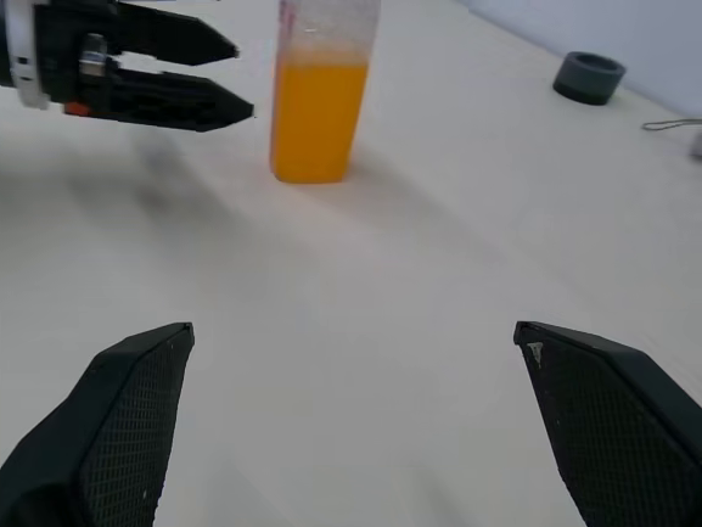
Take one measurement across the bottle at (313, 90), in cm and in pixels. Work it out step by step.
Actual span ~ 5.6 cm
Opposite edges: (274, 87), (363, 94)
Span in pixels = sqrt((363 - 274)**2 + (94 - 87)**2) = 89 px
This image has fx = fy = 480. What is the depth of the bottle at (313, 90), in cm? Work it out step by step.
Depth = focal length * actual span / span in pixels = 480 * 5.6 / 89 = 30.2 cm
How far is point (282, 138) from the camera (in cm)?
31.4
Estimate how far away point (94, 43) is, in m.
0.240
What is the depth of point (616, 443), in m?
0.071
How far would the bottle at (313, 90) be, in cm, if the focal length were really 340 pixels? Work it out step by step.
Depth = focal length * actual span / span in pixels = 340 * 5.6 / 89 = 21.4 cm
